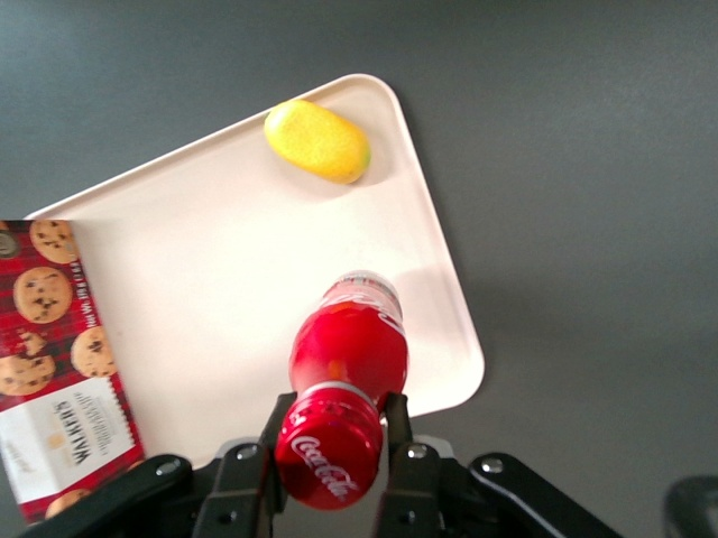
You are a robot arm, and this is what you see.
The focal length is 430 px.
How far off is the tray @ (202, 303) from whoever took this picture? Round it.

15 inches

what is distance of the long red cookie box @ (51, 370) to the camera
Round it.

13 inches

Which is at less depth: the coke bottle @ (346, 358) or pixel (200, 482)?

pixel (200, 482)

Report the depth value at pixel (26, 49). Round it.

15 inches

Compute the depth of pixel (204, 149) in camera coordinates. Round it.

14 inches

Which one is deeper in the image, pixel (144, 257) or pixel (526, 195)?

pixel (144, 257)

Distance of pixel (77, 393) from the lens? Round it.

14 inches

